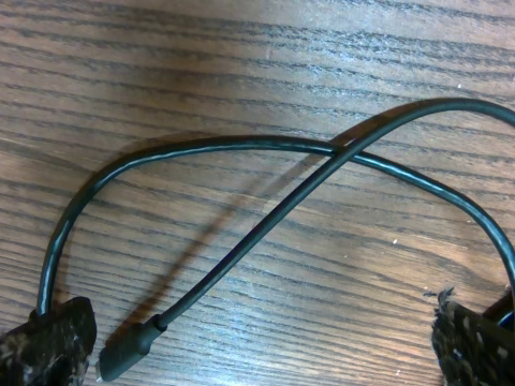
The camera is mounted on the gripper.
TCP delta to the connector:
left by 52 mm, down by 37 mm, forward by 20 mm
